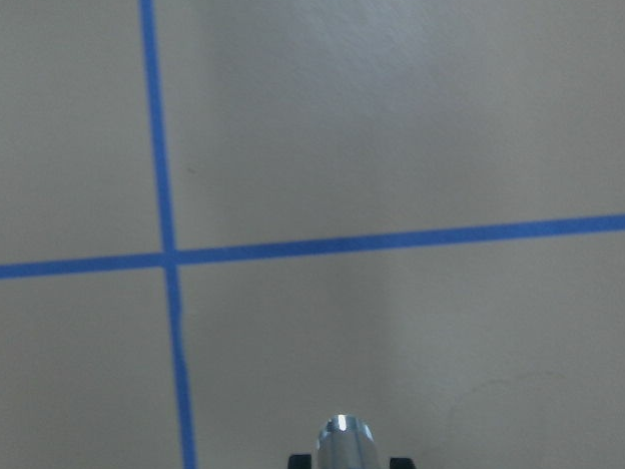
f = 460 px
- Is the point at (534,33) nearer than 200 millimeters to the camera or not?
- no
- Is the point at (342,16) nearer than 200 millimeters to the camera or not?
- no
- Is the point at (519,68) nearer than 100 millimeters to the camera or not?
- no
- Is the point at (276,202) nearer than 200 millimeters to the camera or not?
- no
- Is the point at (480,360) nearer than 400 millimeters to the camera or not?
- yes
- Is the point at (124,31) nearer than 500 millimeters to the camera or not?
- yes
